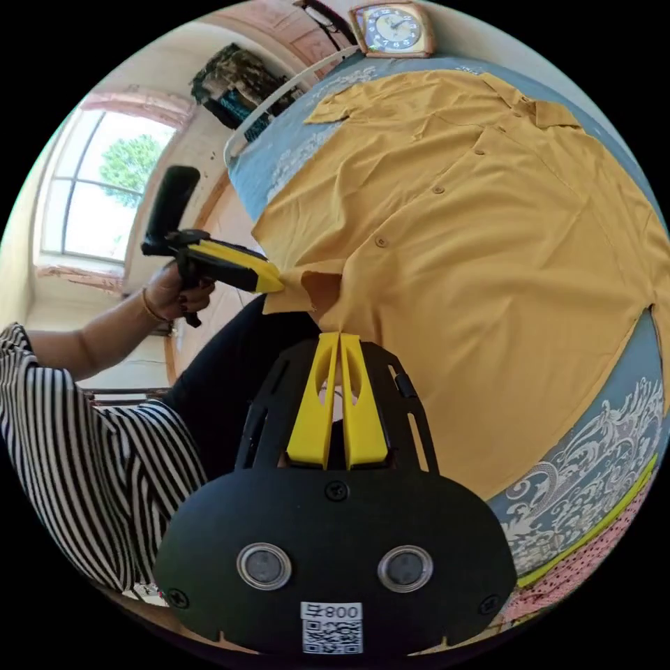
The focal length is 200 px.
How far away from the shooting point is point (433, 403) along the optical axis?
19.7 cm

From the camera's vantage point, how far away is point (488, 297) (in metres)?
0.18

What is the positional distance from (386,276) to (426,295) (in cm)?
5.2

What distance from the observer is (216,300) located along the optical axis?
69.75 inches

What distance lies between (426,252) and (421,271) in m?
0.03

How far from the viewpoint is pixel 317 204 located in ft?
1.01

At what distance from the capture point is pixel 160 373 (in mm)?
2579

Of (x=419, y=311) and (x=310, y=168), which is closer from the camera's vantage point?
(x=419, y=311)

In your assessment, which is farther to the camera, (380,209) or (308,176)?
(308,176)

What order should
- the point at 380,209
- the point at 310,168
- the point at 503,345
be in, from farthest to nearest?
1. the point at 310,168
2. the point at 380,209
3. the point at 503,345

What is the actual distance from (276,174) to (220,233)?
2090 mm

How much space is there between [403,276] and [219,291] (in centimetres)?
202.5

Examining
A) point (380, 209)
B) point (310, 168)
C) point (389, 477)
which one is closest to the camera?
point (389, 477)

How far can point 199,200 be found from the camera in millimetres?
2095

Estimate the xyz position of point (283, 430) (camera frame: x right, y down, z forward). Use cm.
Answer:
(-1.9, 3.2, 6.6)

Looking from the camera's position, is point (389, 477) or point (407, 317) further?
point (407, 317)

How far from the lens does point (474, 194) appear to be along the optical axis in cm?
17.7

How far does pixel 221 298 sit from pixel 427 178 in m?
1.96

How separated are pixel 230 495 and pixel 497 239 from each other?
0.31 meters

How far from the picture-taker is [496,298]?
17.2 cm

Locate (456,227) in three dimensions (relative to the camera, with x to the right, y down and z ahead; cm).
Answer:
(14.8, -14.2, 19.2)

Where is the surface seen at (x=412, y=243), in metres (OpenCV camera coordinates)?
(0.096, -0.124, 0.220)

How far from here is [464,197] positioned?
0.601 ft
